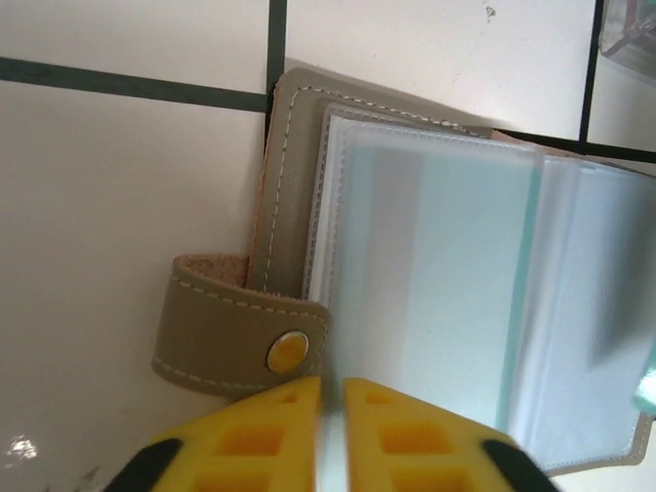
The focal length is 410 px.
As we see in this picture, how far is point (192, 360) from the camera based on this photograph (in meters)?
0.075

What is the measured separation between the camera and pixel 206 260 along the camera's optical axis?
8.7 centimetres

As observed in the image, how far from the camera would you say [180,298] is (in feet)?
0.246

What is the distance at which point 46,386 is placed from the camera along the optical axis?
80 mm

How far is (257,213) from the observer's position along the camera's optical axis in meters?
0.089

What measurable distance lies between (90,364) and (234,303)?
0.114 ft

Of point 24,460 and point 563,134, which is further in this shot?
point 563,134

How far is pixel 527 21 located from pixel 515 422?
0.115m

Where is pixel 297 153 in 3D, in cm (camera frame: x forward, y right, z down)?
(9.0, -0.6, -2.1)

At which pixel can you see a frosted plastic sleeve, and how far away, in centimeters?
[431,287], 10.0 centimeters

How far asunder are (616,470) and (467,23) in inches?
6.76

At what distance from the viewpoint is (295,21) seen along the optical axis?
89 millimetres

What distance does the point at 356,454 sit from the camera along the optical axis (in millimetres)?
60

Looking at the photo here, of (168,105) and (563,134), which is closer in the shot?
(168,105)

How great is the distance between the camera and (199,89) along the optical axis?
0.083 metres

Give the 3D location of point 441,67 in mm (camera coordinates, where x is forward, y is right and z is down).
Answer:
(104, 30, -47)

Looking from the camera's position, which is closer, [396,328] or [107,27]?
[107,27]

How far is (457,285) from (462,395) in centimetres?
3.0
